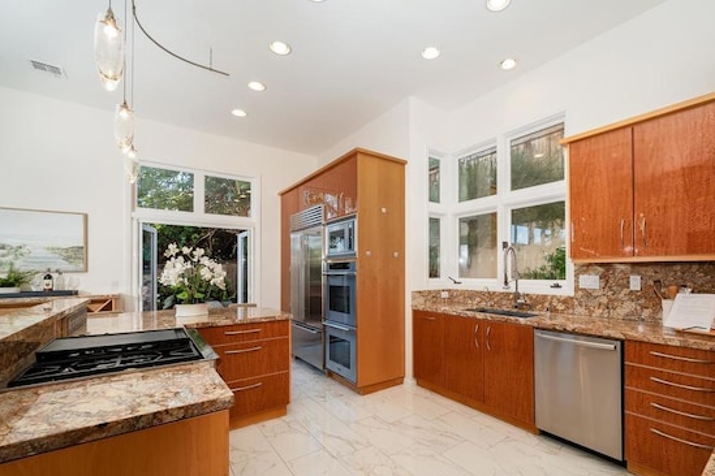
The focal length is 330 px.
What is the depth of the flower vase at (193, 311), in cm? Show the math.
Edges: (174, 311), (208, 309)
Physical span ≈ 25.7 cm
Span in the image = √((208 - 174)² + (311 - 309)²) = 34 px
Distance = focal length × physical span / span in the image = 330 × 25.7 / 34 = 249.4 cm
